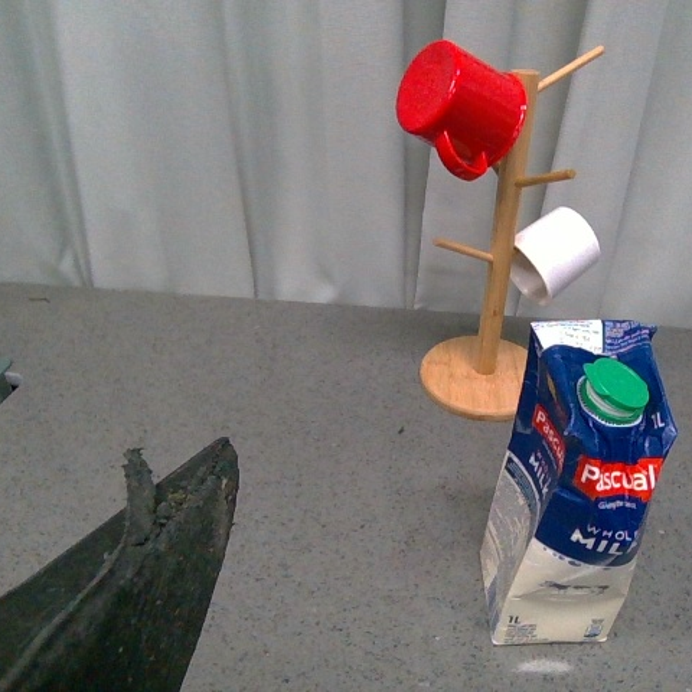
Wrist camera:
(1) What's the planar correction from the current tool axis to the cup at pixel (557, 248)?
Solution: The gripper should go 11.2 centimeters right and 10.6 centimeters down.
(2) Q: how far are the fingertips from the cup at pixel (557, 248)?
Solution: The cup at pixel (557, 248) is 43.5 centimeters away.
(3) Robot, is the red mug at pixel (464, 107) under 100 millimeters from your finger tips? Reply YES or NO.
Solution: NO
